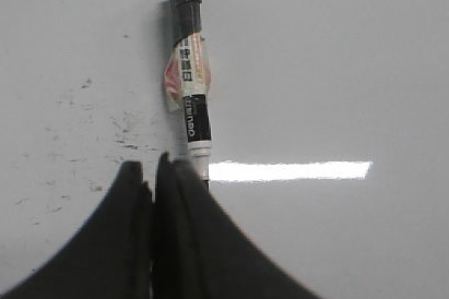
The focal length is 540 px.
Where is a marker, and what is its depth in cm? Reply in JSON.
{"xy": [186, 76], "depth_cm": 32.6}
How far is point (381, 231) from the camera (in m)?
0.331
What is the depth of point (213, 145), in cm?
34.2
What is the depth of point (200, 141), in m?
0.317
